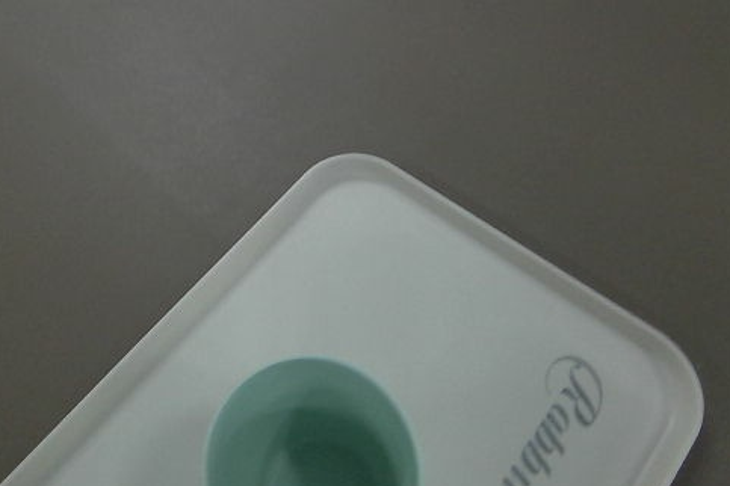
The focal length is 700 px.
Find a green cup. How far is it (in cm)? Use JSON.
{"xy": [309, 435], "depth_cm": 30.1}
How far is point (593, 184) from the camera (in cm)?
38.8
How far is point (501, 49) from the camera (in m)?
0.449
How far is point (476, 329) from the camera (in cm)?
34.6
